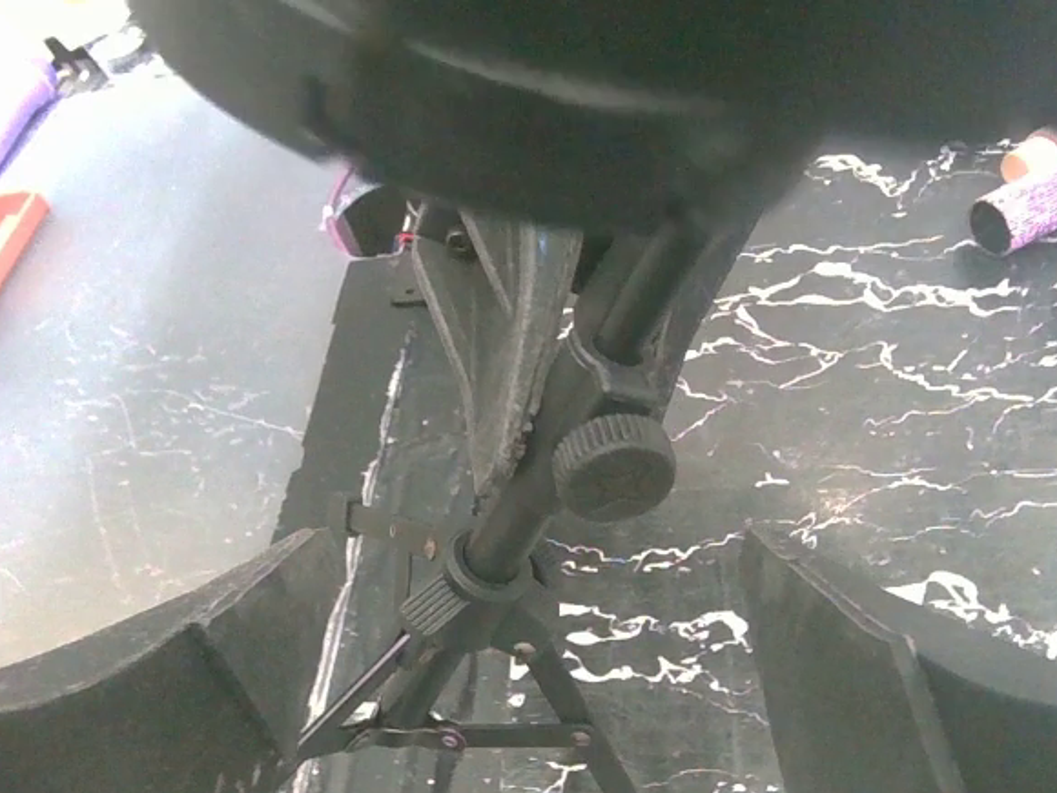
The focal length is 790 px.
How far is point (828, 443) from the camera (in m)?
0.417
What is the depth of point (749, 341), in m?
0.469
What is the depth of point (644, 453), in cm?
14.0
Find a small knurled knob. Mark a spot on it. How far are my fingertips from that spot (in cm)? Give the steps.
Where the fingertips would meet: pixel (536, 547), depth ≈ 14.9 cm
Small knurled knob: pixel (611, 460), depth ≈ 14.0 cm
Forward = object depth − fingertip depth = 14.0 − 14.9 = -0.9 cm
Right of the fingertips ≈ 1.3 cm
Down from the fingertips ≈ -1.6 cm
Total distance = √(forward² + right² + down²) = √((-0.9)² + 1.3² + (-1.6)²) = 2.2 cm
